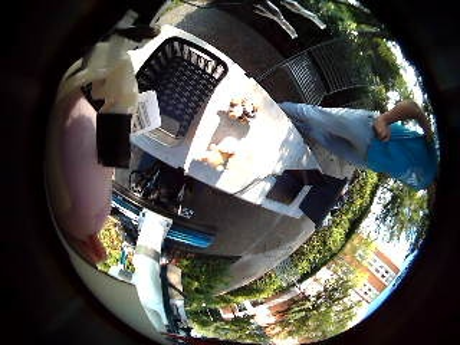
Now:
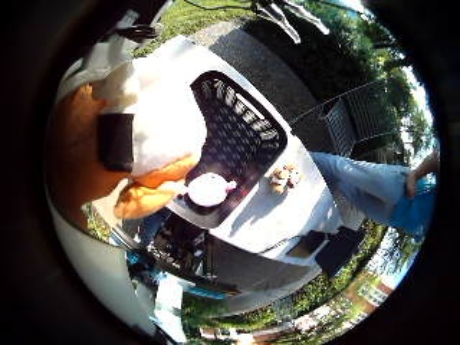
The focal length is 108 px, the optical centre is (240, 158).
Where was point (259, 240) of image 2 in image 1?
[232, 179]
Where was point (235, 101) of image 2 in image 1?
[189, 54]
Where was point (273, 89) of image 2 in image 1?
[239, 51]
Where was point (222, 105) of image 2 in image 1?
[182, 61]
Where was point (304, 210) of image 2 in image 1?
[271, 146]
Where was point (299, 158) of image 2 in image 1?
[256, 95]
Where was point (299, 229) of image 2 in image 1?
[272, 166]
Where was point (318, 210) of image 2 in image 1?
[288, 149]
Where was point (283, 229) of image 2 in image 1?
[255, 167]
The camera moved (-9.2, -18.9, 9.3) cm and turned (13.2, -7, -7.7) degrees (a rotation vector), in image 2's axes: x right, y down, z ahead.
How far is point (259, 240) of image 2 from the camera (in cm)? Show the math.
In image 1: (232, 179)
Lens distortion: too large to triangulate
Estimated depth ≈ 48.3 cm
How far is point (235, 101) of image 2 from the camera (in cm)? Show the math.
In image 1: (189, 54)
Lens distortion: too large to triangulate
Estimated depth ≈ 30.9 cm
